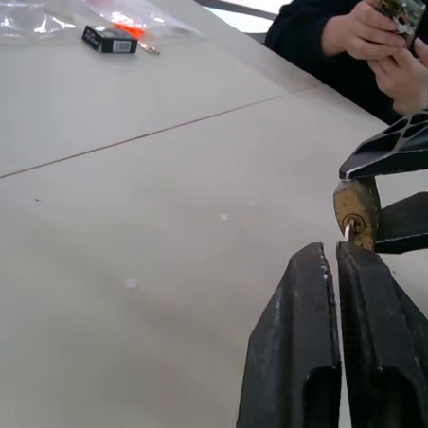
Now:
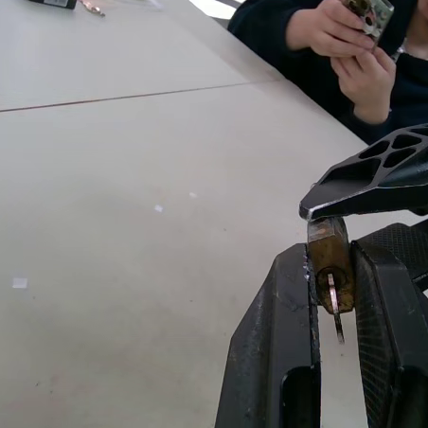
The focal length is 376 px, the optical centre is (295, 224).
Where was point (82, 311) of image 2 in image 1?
[177, 302]
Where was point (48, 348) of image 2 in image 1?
[157, 331]
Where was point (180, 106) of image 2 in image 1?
[231, 125]
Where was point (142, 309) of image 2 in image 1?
[221, 299]
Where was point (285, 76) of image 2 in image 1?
[322, 81]
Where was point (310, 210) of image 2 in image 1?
moved
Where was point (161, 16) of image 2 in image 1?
[204, 44]
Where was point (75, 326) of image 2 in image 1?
[173, 314]
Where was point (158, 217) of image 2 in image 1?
[225, 224]
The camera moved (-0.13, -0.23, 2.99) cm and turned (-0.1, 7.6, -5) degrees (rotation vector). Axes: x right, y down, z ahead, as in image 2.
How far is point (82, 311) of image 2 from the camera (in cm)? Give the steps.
In image 1: (177, 302)
Lens distortion: small
With the camera's turn undone = (177, 302) rotated by (0.1, -7.6, 5) degrees = (113, 292)
Disparity in x = 113 - 82 = 31 px
Pixels from centre = 113 - 295 = -182 px
Depth = (focal length * move right - pixels from centre * move ahead) / disparity = (376 * (-0.13) - (-182) * 2.99) / 31 = (-48.88 - (-544.18)) / 31 = 495.3 / 31 = 16.0 cm
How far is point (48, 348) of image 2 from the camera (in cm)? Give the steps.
In image 1: (157, 331)
Lens distortion: too large to triangulate
Depth by eye ~ 13.5 cm
